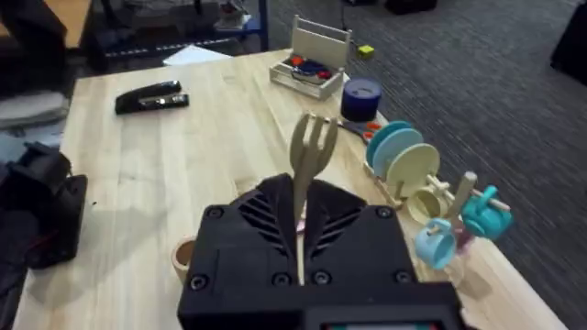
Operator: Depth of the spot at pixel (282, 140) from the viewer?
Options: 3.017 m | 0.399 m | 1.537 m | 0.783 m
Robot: 0.783 m
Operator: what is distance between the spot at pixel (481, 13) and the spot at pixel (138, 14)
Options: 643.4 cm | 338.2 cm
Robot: 338.2 cm
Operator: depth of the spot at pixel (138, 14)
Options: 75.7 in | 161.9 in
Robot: 75.7 in
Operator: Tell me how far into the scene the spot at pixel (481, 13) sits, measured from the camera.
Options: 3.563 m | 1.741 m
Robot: 3.563 m
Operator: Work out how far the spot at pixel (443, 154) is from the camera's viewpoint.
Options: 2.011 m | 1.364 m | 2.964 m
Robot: 2.011 m
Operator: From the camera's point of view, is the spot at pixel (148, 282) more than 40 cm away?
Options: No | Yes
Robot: Yes
